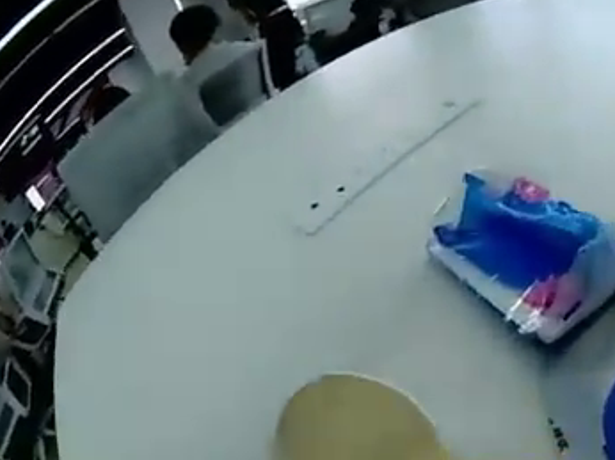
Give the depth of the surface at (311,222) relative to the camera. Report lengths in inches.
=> around 15.1 in
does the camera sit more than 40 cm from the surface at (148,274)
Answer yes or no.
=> yes
